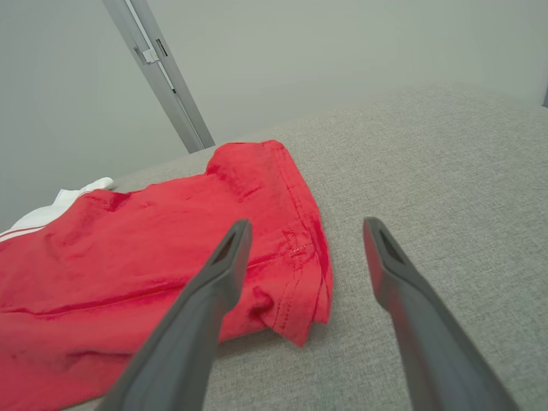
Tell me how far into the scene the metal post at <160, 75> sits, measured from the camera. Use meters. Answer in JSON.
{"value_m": 0.639}

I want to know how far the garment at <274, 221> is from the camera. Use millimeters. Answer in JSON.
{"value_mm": 220}

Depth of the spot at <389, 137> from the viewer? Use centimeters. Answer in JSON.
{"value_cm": 28.6}

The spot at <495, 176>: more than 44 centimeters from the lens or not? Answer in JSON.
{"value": false}

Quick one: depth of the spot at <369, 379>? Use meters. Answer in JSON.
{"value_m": 0.133}

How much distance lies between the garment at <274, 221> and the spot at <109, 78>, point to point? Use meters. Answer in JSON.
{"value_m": 0.615}

